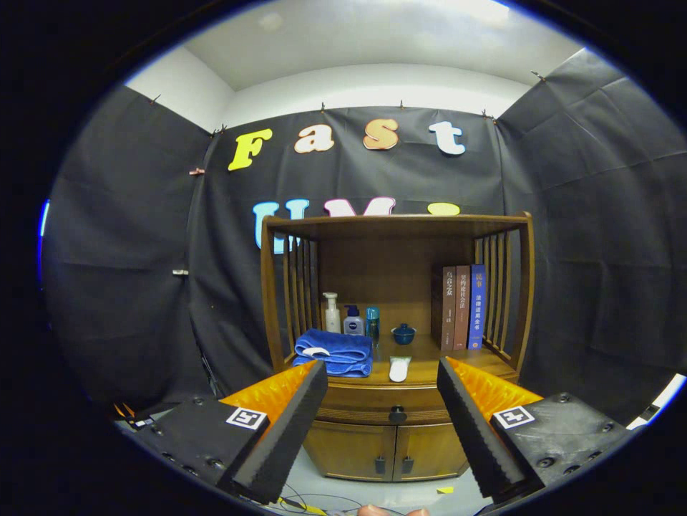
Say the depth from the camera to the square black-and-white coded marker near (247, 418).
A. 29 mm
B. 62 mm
B
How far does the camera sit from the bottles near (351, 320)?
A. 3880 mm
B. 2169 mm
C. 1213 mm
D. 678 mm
D
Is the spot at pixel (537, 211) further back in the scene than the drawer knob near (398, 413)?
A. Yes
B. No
A
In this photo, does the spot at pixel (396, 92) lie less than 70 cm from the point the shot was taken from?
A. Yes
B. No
B
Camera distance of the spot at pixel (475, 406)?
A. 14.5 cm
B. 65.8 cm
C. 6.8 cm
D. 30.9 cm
C
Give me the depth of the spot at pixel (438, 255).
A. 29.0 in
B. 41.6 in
A
